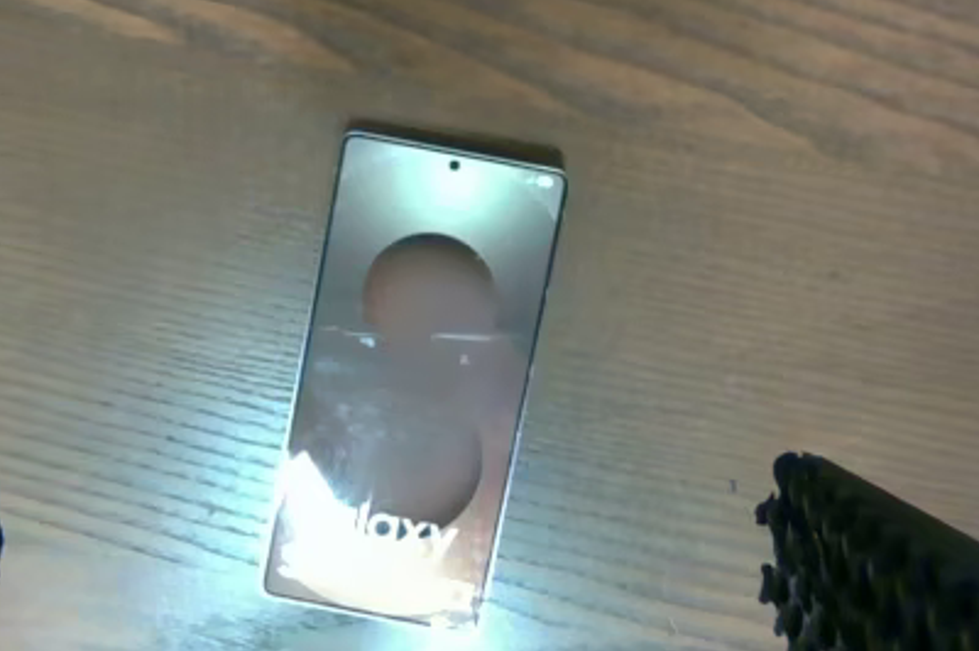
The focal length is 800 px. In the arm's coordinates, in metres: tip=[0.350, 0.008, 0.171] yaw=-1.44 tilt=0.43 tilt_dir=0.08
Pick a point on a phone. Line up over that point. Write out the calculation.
Phone: pixel (444, 226)
Spot straight below the gripper: (381, 303)
Error right in the picture ≈ 0.020 m
Error up in the picture ≈ 0.027 m
Picture right, in the arm's axes = (cos(yaw), sin(yaw)) = (cos(-1.44), sin(-1.44)) = (0.130, -0.991)
Picture up, in the arm's axes = (-sin(yaw), cos(yaw)) = (0.991, 0.130)
Move = error right × picture right + error up × picture up = 0.020 × (0.130, -0.991) + 0.027 × (0.991, 0.130) = (0.029, -0.016) m
Goal = tip + move = (0.350, 0.008) + (0.029, -0.016) = (0.379, -0.008) m
Length of the move = √(0.029² + (-0.016)²) = 0.033 m
Lined up already (within 0.02 m)? 0.033 ≥ 0.02, so no
